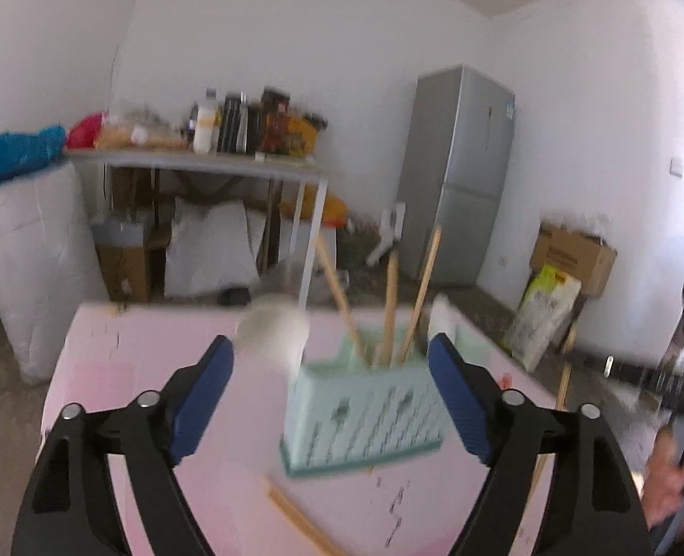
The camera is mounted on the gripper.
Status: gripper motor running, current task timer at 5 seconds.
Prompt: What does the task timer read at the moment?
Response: 5 seconds

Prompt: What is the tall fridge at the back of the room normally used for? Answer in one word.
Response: Cooling

Prompt: From where this photo was taken, how far away is the point at column 185, row 31?
Response: 1.412m

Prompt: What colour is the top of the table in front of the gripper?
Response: The tabletop is pink.

Prompt: How much distance separates the camera from the point at column 455, row 467?
Response: 0.270m

Prompt: Measure the green basket @ column 365, row 415 to the point at column 207, row 342, straight line.
Response: 0.266m

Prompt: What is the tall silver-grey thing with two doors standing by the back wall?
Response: It is a refrigerator.

